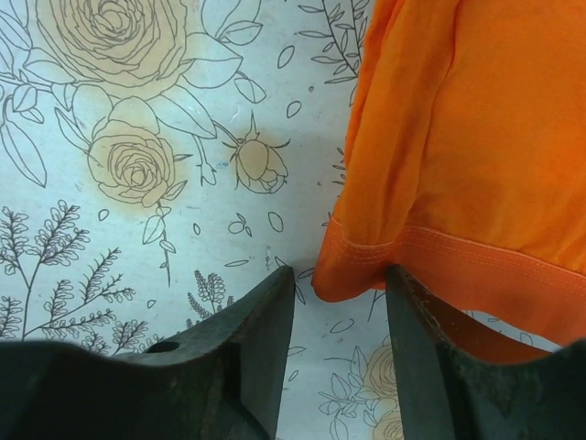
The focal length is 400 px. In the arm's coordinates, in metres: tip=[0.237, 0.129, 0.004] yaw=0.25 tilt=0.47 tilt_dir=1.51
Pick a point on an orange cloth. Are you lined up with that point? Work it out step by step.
Orange cloth: at (535, 150)
Spot straight below the gripper: (338, 273)
Offset right in the image ≈ 0.067 m
Offset up in the image ≈ 0.045 m
Image right, in the arm's axes = (cos(yaw), sin(yaw)) = (cos(0.25), sin(0.25)) = (0.969, 0.247)
Image up, in the arm's axes = (-sin(yaw), cos(yaw)) = (-0.247, 0.969)
Move = offset right × image right + offset up × image up = 0.067 × (0.969, 0.247) + 0.045 × (-0.247, 0.969) = (0.054, 0.060) m
Target = tip + move = (0.237, 0.129) + (0.054, 0.060) = (0.291, 0.189) m
Distance to move = √(0.054² + 0.060²) = 0.081 m
Lined up (within 0.02 m)? 0.081 ≥ 0.02, so no
